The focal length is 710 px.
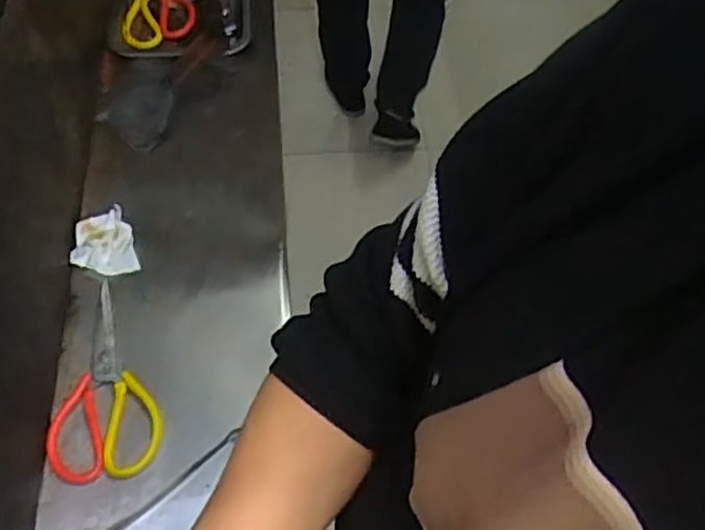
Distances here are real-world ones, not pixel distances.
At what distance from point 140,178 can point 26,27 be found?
0.22 meters

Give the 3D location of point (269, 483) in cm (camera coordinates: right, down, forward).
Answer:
(-5.0, 13.3, 43.4)

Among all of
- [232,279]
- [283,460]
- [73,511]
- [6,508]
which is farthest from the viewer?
[232,279]

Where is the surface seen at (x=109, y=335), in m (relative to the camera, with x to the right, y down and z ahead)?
(-0.267, 0.078, 0.783)

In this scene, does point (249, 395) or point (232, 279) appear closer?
point (249, 395)

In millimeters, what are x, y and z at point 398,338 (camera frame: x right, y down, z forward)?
(29, 46, 447)

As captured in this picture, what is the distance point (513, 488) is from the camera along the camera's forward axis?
0.27 m

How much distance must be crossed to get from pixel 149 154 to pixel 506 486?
2.460 ft

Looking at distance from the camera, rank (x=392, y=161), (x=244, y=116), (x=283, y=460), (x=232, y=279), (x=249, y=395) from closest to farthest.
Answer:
(x=283, y=460)
(x=249, y=395)
(x=232, y=279)
(x=244, y=116)
(x=392, y=161)

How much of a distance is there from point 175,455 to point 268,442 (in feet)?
1.06

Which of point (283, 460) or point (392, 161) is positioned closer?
point (283, 460)

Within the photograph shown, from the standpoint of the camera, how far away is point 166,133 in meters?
0.93

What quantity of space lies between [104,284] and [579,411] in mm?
677

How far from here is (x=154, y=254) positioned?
0.85 m

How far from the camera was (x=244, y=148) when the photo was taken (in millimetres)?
955

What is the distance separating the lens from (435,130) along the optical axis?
1.91 meters

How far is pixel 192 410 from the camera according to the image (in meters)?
0.75

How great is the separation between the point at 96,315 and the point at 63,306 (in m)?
0.04

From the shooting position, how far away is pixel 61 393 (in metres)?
0.76

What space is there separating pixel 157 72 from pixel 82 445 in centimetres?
52.8

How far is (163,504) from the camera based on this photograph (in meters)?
0.70

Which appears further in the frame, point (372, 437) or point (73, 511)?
point (73, 511)

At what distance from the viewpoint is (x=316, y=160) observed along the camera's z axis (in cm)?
187.2
